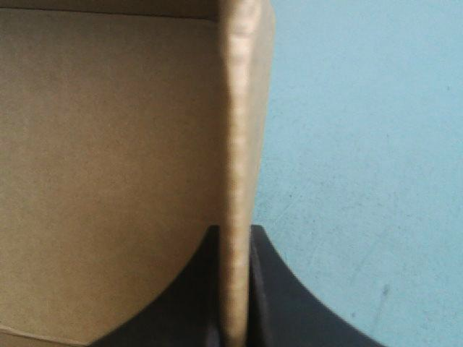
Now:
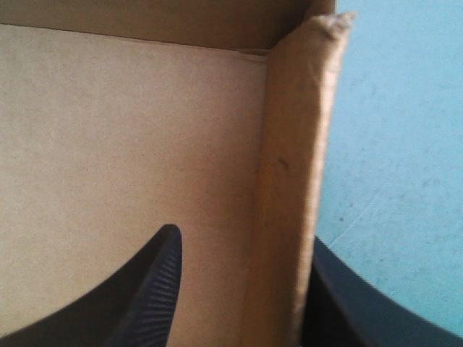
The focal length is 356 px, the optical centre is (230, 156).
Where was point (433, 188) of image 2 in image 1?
[347, 179]
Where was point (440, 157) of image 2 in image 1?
[349, 163]
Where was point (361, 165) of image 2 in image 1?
[309, 166]
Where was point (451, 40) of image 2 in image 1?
[350, 104]
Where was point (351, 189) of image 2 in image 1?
[304, 179]
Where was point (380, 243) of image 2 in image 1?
[321, 210]
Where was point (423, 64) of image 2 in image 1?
[337, 115]
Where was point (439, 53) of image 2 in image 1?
[345, 110]
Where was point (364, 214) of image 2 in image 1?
[311, 193]
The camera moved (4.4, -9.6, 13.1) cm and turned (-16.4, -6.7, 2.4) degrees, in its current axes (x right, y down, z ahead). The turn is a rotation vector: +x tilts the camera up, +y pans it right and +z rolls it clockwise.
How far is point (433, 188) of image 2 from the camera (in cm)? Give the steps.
Same point in image 1: (347, 179)
Lens distortion: small
Corrected for the turn = (347, 179) rotated by (16.4, 6.7, -2.4) degrees = (398, 68)
Disparity in y = 68 - 188 = -120 px
Pixels from centre = 68 - 156 = -88 px
Depth = (focal length · move down - pixels from centre · move ahead) / disparity = (356 · (-9.6) - (-88) · 13.1) / (-120) = (-3417.6 - (-1152.8)) / (-120) = -2264.8 / (-120) = 18.9 cm
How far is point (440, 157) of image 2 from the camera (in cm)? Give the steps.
Same point in image 1: (349, 163)
Lens distortion: small
Corrected for the turn = (349, 163) rotated by (16.4, 6.7, -2.4) degrees = (401, 50)
Disparity in y = 50 - 157 = -107 px
Pixels from centre = 50 - 156 = -106 px
Depth = (focal length · move down - pixels from centre · move ahead) / disparity = (356 · (-9.6) - (-106) · 13.1) / (-107) = (-3417.6 - (-1388.6)) / (-107) = -2029 / (-107) = 19.0 cm
